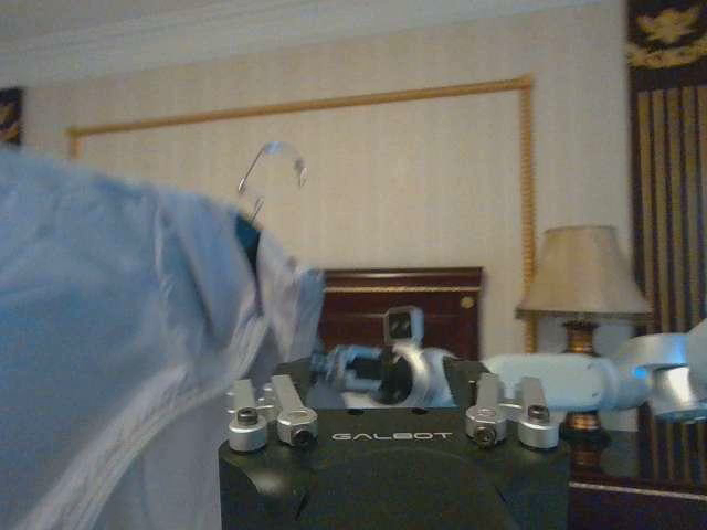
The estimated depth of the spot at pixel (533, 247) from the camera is 1.88 meters.
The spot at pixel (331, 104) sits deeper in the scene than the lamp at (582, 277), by 0.66 meters.
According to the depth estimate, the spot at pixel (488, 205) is 1.94 meters from the camera.
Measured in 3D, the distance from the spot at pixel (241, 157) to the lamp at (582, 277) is 1.69 meters.
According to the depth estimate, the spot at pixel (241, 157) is 2.26 meters from the camera.
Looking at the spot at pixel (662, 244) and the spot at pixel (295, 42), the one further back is the spot at pixel (295, 42).
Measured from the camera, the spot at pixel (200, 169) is 2.30 meters away.
